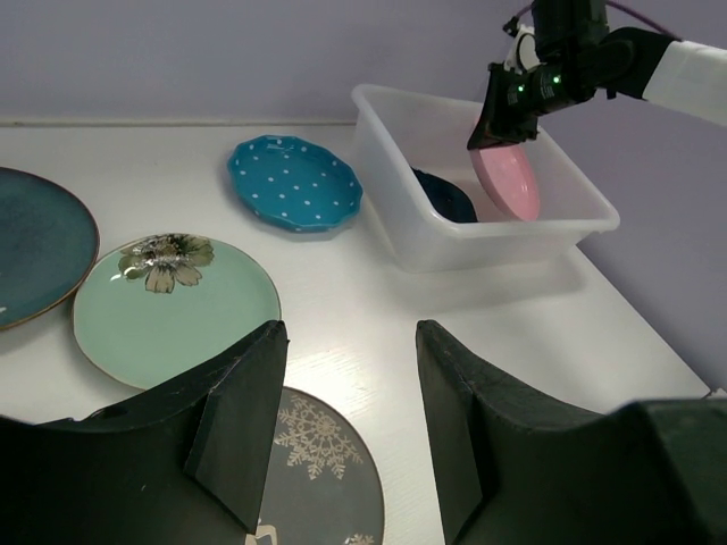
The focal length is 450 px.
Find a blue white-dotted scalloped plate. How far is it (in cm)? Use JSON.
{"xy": [289, 178], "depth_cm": 66.3}
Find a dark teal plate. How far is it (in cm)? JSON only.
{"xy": [49, 241], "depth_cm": 44.8}
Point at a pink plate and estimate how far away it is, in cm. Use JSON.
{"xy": [503, 169], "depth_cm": 70.9}
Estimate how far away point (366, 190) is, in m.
0.694
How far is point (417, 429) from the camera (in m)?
0.482
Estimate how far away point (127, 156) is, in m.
0.585
